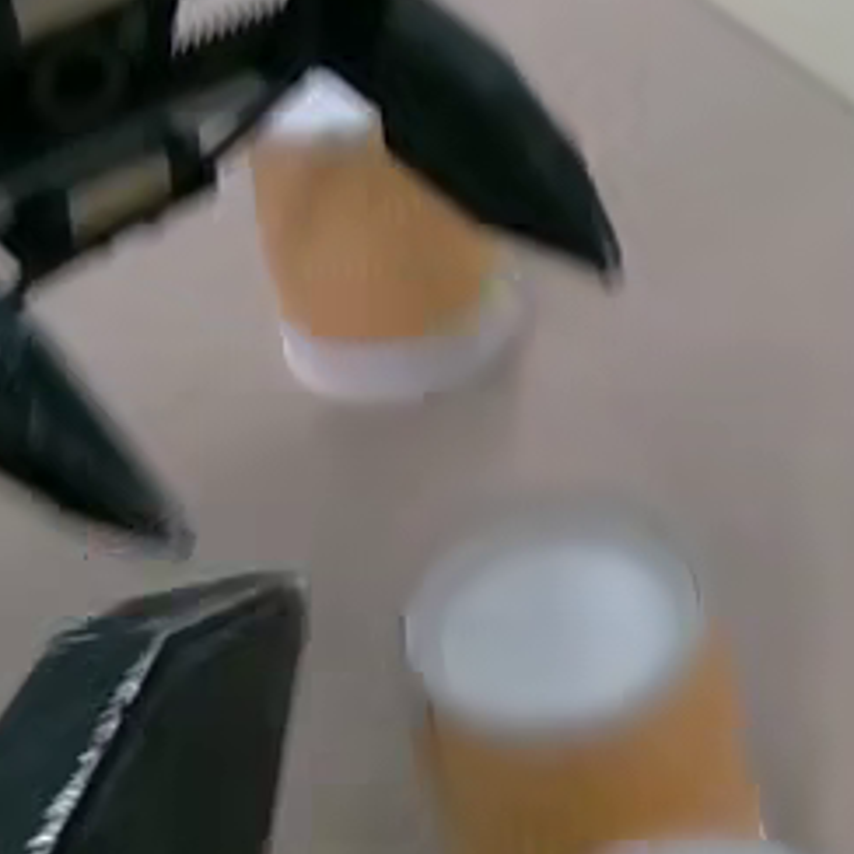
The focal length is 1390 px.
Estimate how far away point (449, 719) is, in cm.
22.4
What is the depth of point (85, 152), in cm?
19.9
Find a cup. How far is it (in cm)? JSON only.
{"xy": [582, 701], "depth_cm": 21.9}
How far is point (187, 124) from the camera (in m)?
0.210
